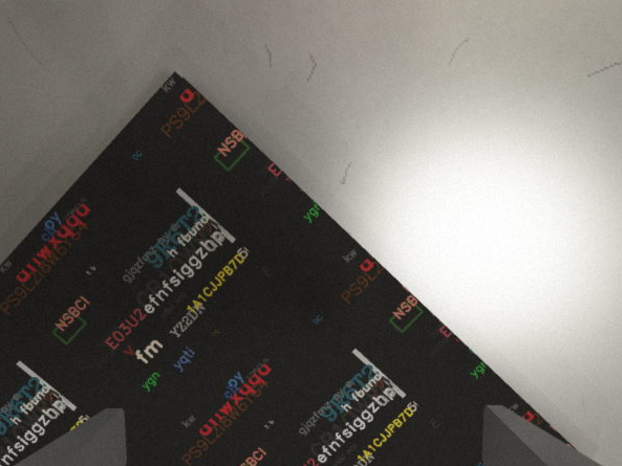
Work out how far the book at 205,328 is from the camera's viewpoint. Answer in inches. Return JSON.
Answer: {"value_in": 7.5}
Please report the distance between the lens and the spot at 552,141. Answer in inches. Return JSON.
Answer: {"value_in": 7.9}
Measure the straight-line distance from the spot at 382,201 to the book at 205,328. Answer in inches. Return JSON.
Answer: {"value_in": 3.2}
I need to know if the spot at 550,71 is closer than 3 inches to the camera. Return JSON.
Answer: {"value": false}
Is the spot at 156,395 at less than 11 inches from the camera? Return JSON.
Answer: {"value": true}
